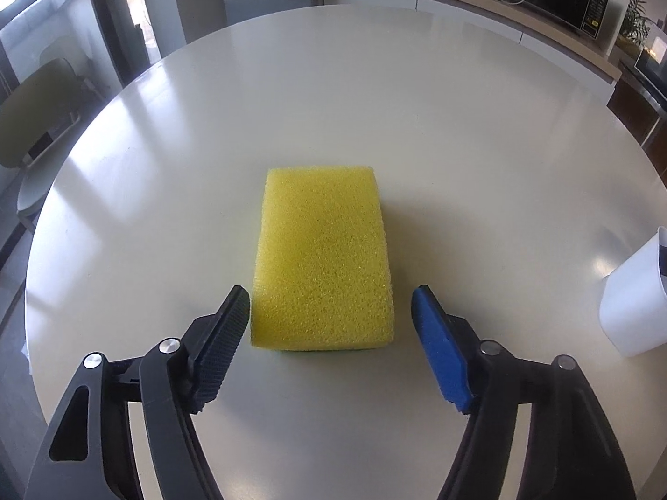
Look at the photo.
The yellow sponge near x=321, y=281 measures 52 mm across.
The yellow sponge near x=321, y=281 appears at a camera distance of 106 mm.
